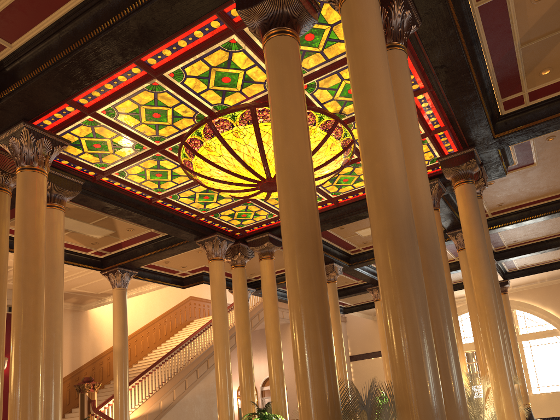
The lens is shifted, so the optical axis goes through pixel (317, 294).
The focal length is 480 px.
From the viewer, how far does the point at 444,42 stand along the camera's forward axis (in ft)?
18.5

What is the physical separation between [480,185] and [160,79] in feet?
19.5

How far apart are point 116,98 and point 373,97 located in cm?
402

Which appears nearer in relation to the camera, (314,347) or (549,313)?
(314,347)

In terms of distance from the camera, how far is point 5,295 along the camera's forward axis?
6423mm

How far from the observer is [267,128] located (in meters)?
6.92

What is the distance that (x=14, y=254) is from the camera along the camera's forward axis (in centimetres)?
599

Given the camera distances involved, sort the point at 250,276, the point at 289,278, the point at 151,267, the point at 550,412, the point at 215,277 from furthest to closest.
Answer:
the point at 550,412
the point at 250,276
the point at 151,267
the point at 215,277
the point at 289,278

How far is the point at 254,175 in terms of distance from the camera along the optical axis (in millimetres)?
7684

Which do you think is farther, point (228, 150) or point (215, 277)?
point (215, 277)

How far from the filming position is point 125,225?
10395 mm

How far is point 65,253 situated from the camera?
11369mm

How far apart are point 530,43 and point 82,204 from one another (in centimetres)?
754

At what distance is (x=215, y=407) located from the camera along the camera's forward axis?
1646cm

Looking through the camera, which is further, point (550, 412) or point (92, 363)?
point (550, 412)

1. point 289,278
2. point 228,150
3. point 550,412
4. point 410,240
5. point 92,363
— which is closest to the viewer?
point 410,240

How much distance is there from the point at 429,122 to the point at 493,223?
5.84 metres

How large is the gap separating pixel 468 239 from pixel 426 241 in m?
4.10

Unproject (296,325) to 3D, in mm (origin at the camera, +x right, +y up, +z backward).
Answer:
(-171, -254, -3902)

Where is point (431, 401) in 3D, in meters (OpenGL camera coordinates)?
(0.81, -0.75, -3.34)

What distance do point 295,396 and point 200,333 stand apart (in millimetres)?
6747

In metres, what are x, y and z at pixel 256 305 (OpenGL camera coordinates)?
(-2.55, -0.47, -19.88)

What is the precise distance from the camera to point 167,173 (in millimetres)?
8372
